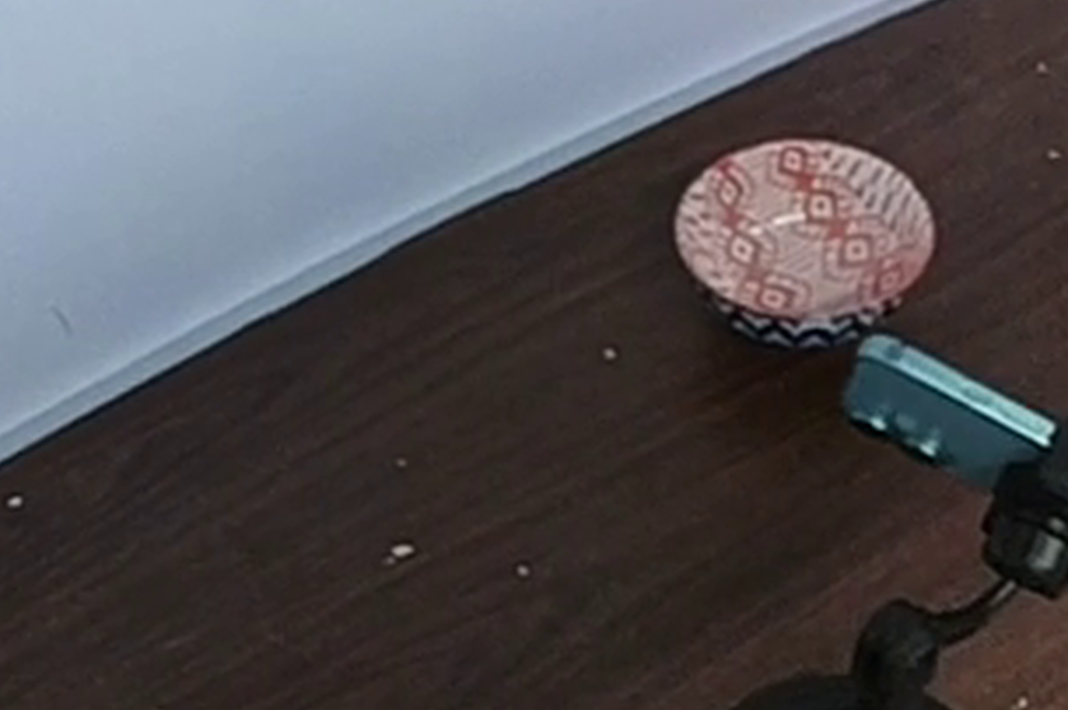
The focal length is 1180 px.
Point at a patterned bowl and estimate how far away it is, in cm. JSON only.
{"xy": [807, 232], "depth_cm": 57.6}
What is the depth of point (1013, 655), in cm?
44.0
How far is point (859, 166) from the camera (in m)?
0.554
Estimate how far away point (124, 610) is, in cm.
49.7
